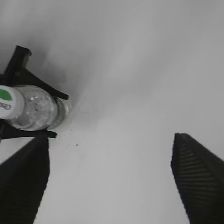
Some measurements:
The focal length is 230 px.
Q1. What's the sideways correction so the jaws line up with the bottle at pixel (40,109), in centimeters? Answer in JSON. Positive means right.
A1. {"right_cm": -8.0}

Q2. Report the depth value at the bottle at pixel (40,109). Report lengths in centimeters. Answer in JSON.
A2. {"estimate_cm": 26.7}

